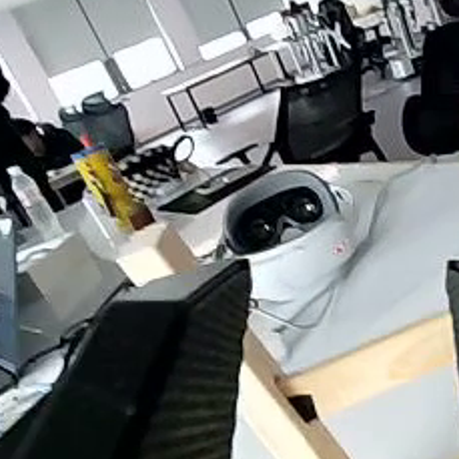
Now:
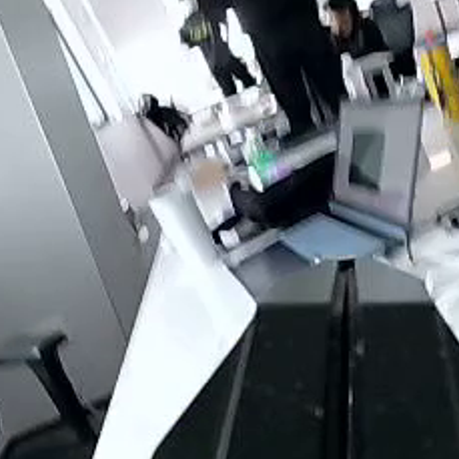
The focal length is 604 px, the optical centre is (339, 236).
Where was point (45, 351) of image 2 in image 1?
out of view
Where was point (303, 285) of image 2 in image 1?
moved
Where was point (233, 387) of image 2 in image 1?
on the gripper
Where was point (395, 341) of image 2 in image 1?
on the gripper
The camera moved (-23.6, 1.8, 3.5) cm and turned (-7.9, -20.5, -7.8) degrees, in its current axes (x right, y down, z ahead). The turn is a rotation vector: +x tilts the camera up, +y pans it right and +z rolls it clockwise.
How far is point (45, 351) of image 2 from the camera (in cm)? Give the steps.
In image 1: out of view, so can't triangulate
Estimated depth ≈ 130.3 cm
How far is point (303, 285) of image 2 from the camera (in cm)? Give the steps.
In image 1: it moved, so can't triangulate
Estimated depth ≈ 8.5 cm
